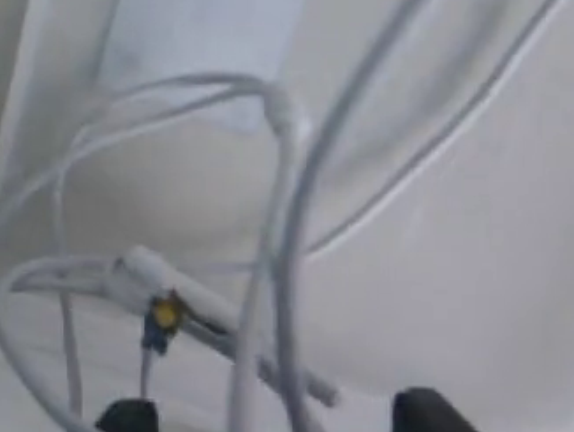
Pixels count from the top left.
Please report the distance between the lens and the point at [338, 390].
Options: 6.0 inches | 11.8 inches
6.0 inches

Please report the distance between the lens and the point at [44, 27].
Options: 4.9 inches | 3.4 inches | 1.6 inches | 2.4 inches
4.9 inches

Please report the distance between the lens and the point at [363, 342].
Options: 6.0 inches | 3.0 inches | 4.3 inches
6.0 inches

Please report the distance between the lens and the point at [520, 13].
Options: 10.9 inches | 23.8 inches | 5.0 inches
5.0 inches

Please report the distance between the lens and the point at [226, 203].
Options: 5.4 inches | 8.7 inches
5.4 inches

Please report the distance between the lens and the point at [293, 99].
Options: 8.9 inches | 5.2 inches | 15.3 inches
5.2 inches

